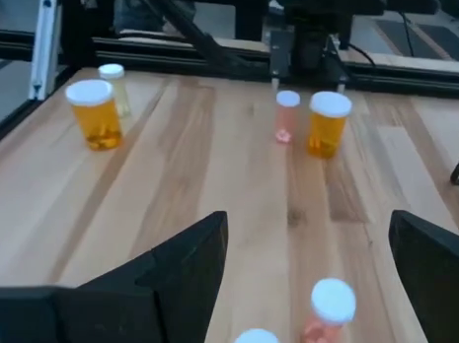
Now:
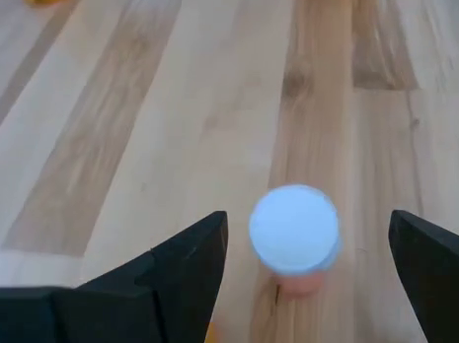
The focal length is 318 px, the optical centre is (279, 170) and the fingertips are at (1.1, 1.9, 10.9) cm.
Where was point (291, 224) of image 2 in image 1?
[332, 298]
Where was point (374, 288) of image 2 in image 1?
out of view
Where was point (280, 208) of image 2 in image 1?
[326, 291]
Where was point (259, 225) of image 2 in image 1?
[318, 300]
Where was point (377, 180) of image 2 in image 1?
[355, 282]
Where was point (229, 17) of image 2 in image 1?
[244, 169]
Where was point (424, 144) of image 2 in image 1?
[378, 257]
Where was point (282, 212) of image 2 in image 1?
[327, 293]
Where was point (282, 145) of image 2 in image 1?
[293, 259]
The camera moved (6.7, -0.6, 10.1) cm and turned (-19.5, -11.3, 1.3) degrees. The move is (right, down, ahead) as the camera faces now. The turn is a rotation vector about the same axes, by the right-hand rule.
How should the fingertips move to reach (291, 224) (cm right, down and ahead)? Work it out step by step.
Same point in image 1: (332, 298)
Lens distortion: small
Without the rotation = (332, 298) rotated by (19.5, 11.3, -1.3) degrees = (395, 185)
Disparity in x = 395 - 291 = 104 px
Pixels from centre = 395 - 279 = 116 px
Depth = (focal length * move right - pixels from centre * move ahead) / disparity = (318 * 6.7 - 116 * 10.1) / 104 = (2130.6 - 1171.6) / 104 = 959 / 104 = 9.2 cm
Right of the camera = (x - centre x) * depth / focal length = (291 - 279) * 9.2 / 318 = 0.3 cm
Down from the camera = (y - centre y) * depth / focal length = (224 - 170) * 9.2 / 318 = 1.6 cm
From the fingertips = (right, down, depth) - fingertips = (0.3, 1.6, 9.2) - (1.1, 1.9, 10.9) = (-0.8, -0.3, -1.7) cm
Would the fingertips close on that exact spot? yes
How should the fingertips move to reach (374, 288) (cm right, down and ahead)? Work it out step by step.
Same point in image 1: out of view, so can't triangulate
Depth by eye: about 13.8 cm
Right of the camera = (x - centre x) * depth / focal length = (374 - 279) * 13.8 / 318 = 4.1 cm
Down from the camera = (y - centre y) * depth / focal length = (288 - 170) * 13.8 / 318 = 5.1 cm
From the fingertips = (right, down, depth) - fingertips = (4.1, 5.1, 13.8) - (1.1, 1.9, 10.9) = (3.0, 3.2, 2.9) cm
Would the fingertips close on that exact spot? no
